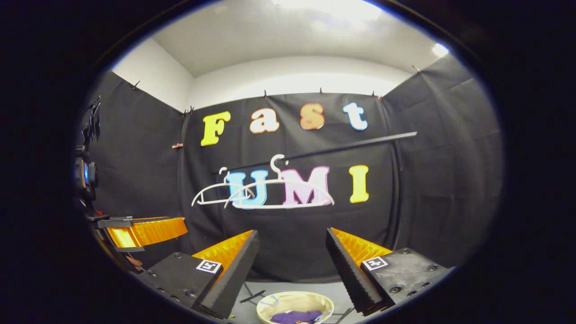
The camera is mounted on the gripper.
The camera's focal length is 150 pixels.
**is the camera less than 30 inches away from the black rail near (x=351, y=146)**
Yes.

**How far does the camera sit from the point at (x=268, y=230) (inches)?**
38.4 inches or so.

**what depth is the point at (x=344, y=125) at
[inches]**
Roughly 41.6 inches.

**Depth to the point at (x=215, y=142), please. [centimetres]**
Around 103.7 centimetres.

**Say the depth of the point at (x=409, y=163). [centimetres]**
Approximately 82.1 centimetres.

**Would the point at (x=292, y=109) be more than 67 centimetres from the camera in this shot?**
Yes.

